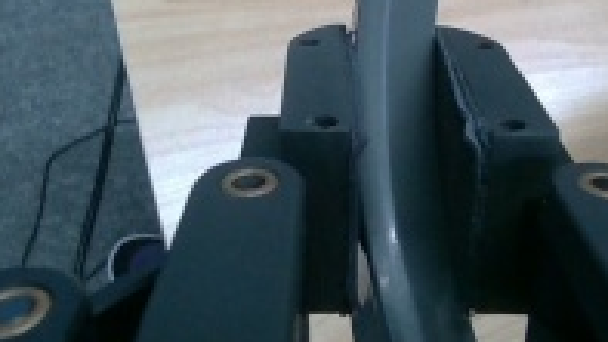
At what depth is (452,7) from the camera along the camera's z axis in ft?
1.274

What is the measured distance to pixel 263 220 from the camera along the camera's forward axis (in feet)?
0.236

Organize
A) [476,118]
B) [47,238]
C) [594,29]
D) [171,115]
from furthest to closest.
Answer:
[47,238]
[594,29]
[171,115]
[476,118]

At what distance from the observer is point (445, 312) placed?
0.283ft

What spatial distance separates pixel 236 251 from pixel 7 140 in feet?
3.152

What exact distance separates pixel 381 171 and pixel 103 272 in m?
0.879

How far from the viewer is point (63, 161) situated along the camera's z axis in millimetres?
945

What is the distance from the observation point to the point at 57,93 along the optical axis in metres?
0.970

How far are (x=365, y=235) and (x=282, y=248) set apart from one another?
0.078 ft

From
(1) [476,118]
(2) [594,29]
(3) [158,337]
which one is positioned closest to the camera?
(3) [158,337]

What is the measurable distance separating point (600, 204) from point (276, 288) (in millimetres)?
37

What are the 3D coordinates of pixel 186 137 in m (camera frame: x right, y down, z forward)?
(-0.057, -0.018, 0.338)

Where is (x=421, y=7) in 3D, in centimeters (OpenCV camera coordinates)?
(1.8, -2.5, 9.9)

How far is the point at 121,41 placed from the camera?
347 mm

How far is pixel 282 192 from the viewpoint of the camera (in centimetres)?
7.6

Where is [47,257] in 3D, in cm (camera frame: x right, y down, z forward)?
(-33.0, 11.0, 90.9)

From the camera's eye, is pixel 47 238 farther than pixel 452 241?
Yes

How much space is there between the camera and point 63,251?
91.4 cm

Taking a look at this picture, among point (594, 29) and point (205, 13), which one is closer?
point (205, 13)

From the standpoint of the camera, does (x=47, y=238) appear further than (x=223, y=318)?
Yes

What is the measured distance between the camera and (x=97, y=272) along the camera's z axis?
36.05 inches
